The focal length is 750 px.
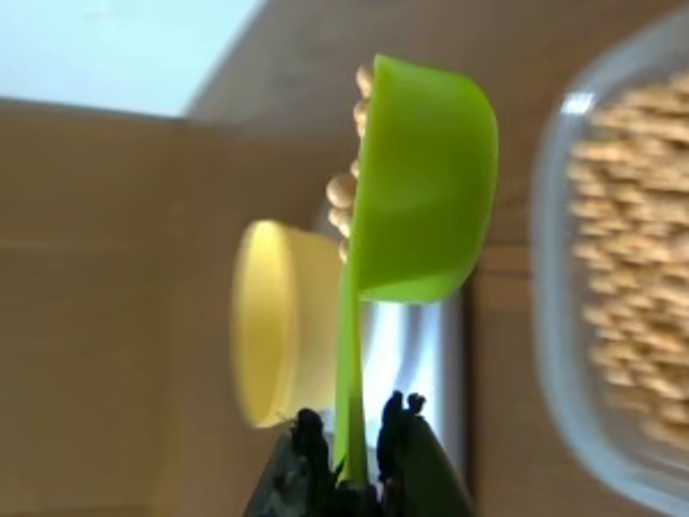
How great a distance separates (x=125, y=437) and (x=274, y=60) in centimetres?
67.7

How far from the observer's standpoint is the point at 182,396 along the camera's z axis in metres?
1.041

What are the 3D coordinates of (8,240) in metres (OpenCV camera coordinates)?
(-0.495, -0.028, 1.086)

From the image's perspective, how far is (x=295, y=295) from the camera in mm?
386

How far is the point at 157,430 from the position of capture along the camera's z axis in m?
1.161

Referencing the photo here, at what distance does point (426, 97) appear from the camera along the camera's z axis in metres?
0.122

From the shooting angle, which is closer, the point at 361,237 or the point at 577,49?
the point at 361,237

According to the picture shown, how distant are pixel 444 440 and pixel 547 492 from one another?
0.204 ft

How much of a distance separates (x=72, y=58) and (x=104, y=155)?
0.225 m

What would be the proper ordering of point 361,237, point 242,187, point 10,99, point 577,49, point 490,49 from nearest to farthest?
point 361,237, point 577,49, point 490,49, point 242,187, point 10,99

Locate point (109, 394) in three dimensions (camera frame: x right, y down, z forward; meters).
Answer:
(-0.357, 0.204, 1.136)

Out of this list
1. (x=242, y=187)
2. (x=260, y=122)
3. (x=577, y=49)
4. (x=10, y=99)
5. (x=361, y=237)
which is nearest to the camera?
(x=361, y=237)

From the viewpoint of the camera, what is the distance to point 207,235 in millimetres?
950

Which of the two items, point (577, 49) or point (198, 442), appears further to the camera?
point (198, 442)

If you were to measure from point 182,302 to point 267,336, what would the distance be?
62.1cm

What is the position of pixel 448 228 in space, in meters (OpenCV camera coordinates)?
(0.017, -0.005, 0.121)

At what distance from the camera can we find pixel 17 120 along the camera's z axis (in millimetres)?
1097

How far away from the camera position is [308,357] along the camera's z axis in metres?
0.388

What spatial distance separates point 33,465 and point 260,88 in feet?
2.234

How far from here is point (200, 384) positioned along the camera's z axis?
3.088 feet

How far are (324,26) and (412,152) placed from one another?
51.5 centimetres

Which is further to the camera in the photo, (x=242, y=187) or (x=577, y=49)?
(x=242, y=187)

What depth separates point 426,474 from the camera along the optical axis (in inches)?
2.98
